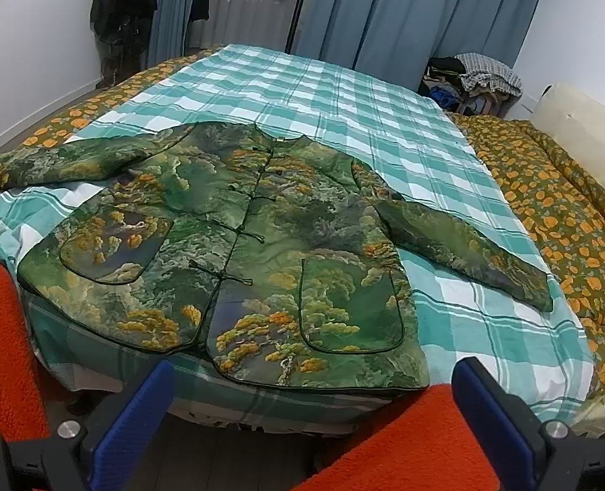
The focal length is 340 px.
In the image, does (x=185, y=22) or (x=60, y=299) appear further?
(x=185, y=22)

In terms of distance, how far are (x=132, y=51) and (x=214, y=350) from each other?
9.204ft

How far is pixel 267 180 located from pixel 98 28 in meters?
2.52

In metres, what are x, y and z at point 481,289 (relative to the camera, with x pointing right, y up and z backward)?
(0.339, -0.082, -0.566)

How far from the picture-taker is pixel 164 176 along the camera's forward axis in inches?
22.17

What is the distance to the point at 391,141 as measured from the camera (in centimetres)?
105.9

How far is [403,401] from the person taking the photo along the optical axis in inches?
14.62

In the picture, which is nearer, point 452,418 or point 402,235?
point 452,418

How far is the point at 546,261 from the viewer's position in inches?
28.21

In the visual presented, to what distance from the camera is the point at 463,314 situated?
50.0cm

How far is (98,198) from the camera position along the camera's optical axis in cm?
49.4

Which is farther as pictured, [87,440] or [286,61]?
[286,61]

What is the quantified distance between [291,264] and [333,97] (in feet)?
3.42

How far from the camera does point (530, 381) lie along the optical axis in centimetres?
42.0

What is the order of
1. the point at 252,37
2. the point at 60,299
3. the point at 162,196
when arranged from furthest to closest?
1. the point at 252,37
2. the point at 162,196
3. the point at 60,299

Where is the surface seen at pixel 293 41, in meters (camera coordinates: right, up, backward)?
(-0.091, 1.796, -2.553)

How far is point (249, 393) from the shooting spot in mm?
359

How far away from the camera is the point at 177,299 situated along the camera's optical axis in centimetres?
37.2

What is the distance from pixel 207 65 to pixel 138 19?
4.798 ft

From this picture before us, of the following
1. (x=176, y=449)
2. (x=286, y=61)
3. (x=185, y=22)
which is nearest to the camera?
(x=176, y=449)

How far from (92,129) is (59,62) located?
193.1 cm

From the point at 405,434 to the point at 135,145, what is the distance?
0.68m

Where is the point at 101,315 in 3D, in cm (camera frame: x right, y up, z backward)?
(-23.5, -8.0, -33.4)
